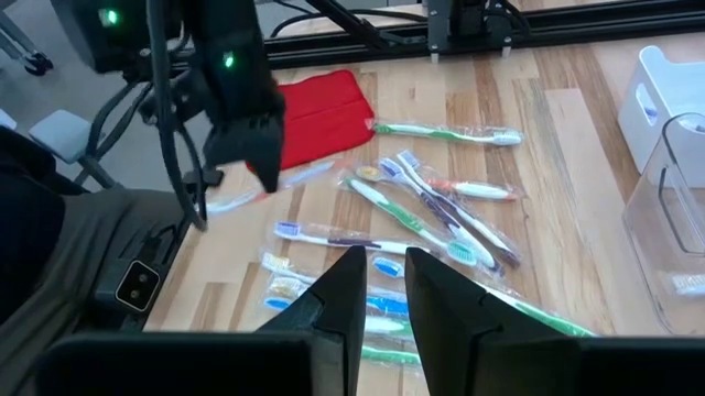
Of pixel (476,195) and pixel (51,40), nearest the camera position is pixel (476,195).
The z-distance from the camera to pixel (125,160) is 190 cm.
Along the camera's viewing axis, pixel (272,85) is 30 cm out.
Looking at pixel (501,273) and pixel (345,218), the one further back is pixel (345,218).
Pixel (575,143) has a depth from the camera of 42 cm.
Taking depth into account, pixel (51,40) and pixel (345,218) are 393 cm apart.
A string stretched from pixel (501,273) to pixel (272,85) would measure 27 cm.
